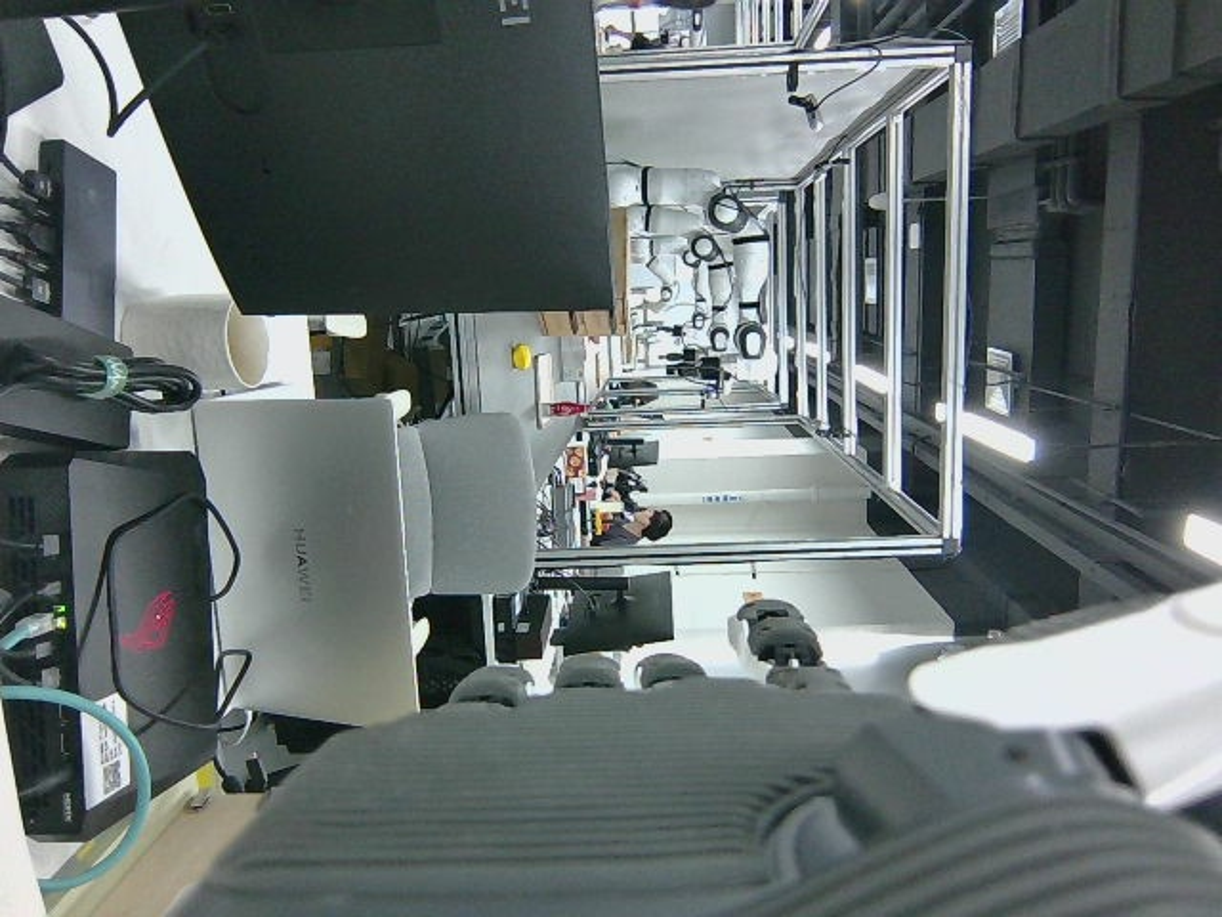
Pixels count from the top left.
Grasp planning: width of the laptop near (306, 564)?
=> approximately 157 millimeters
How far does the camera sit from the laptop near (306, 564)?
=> approximately 820 millimeters
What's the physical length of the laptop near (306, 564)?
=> approximately 311 millimeters
